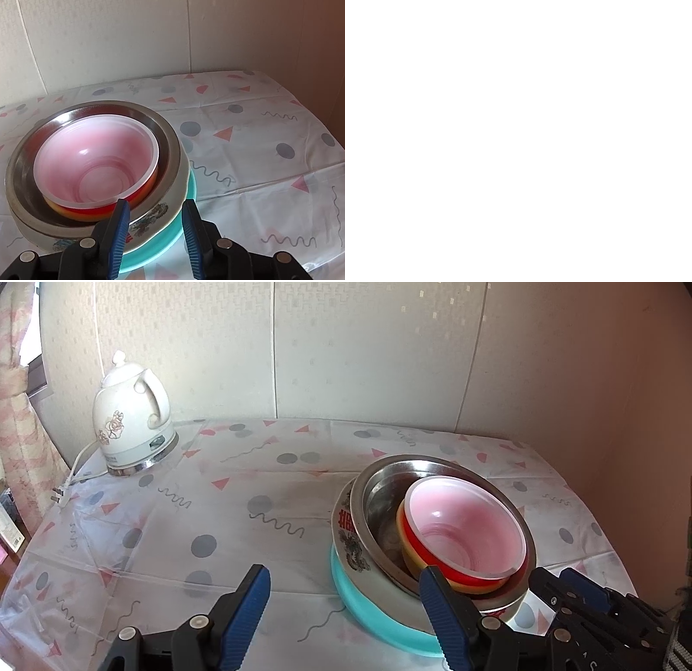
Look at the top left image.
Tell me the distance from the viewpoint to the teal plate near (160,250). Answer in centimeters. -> 16.3 cm
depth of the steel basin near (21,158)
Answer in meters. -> 0.167 m
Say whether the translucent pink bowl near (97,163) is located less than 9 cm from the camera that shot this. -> No
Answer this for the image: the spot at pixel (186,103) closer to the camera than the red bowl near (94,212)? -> No
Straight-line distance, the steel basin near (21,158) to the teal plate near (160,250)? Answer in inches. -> 6.6 in
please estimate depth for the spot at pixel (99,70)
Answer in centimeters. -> 46.5 cm
